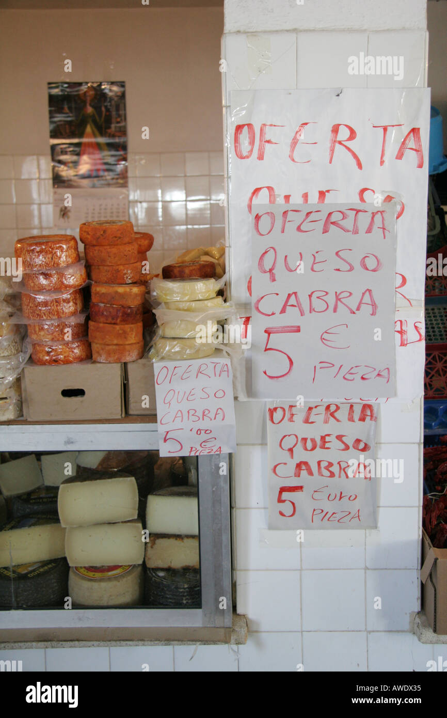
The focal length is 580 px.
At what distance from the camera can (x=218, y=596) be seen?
1.64 metres

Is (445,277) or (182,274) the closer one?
(182,274)

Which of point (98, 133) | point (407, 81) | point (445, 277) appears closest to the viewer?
point (407, 81)

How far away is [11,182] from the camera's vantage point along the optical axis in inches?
143

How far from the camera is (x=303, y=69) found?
4.93 ft

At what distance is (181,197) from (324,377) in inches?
95.5

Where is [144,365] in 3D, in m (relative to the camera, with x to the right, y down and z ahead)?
(-0.22, 0.02, 1.59)

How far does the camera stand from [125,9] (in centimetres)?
351

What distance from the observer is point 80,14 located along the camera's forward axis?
350 cm

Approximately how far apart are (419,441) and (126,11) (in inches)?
126

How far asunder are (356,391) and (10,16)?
3.32 m

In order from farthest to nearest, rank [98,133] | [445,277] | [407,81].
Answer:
[98,133]
[445,277]
[407,81]

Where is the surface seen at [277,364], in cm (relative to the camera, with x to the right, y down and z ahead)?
(15, 1, 159)

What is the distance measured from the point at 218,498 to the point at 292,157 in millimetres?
936

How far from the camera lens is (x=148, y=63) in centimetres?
355

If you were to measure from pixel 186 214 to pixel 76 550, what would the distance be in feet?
8.14

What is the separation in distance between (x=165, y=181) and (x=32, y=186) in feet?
2.74

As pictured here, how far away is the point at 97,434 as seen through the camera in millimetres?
1621

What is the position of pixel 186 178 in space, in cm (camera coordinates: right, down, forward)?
(-24, -113, 366)

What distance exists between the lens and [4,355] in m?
1.59

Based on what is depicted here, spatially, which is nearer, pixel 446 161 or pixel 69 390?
pixel 69 390

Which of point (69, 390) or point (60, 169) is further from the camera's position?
point (60, 169)

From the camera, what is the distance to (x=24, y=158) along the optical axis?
3.63 meters
